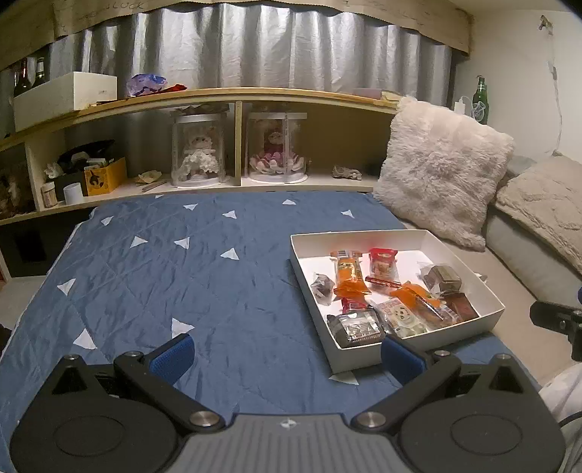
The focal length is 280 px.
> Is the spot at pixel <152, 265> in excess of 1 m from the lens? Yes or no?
No
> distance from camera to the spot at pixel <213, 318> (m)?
0.398 m.
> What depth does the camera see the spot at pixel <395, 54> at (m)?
Its depth is about 0.976 m.
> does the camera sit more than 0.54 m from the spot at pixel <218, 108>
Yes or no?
Yes
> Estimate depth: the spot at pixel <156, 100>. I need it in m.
Estimated at 0.651 m.
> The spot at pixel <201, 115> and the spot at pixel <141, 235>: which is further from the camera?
My answer is the spot at pixel <201, 115>.
